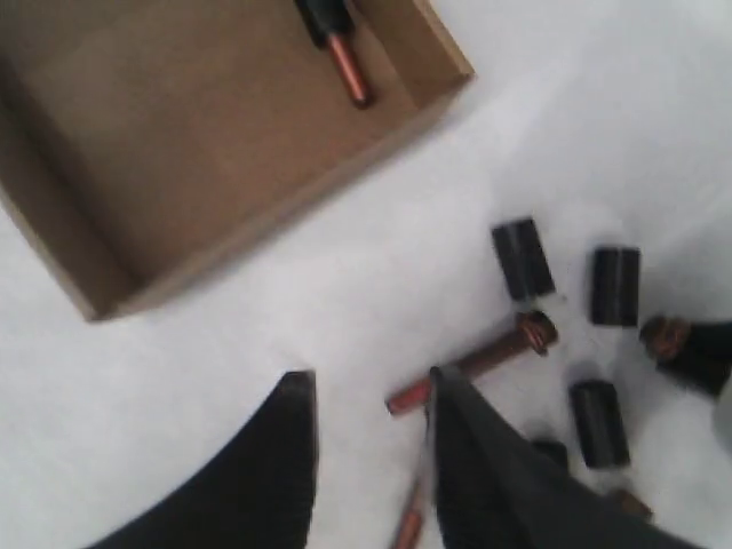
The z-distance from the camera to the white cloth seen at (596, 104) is 250 millimeters.
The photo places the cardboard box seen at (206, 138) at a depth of 228 millimeters.
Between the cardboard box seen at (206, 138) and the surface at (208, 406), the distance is 107 millimeters.
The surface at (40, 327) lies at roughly 222 millimeters from the camera.
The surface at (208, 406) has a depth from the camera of 226 millimeters.
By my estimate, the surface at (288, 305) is 232 millimeters from the camera.
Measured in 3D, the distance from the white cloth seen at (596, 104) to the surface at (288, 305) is 160 millimeters.
